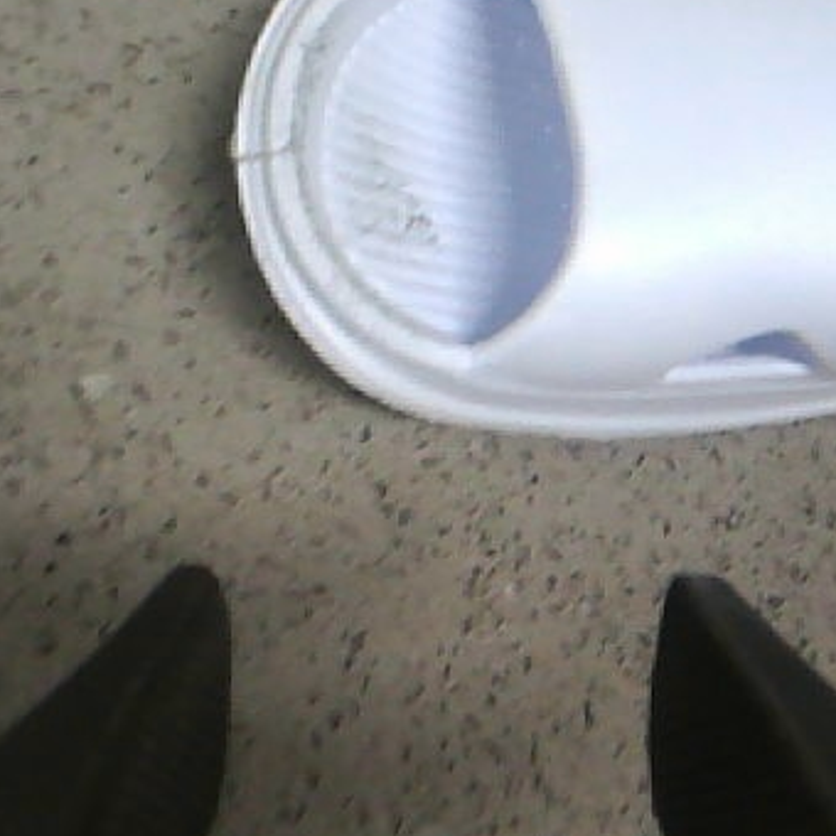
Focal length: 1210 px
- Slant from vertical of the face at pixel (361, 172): 70°
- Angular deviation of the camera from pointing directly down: 29°
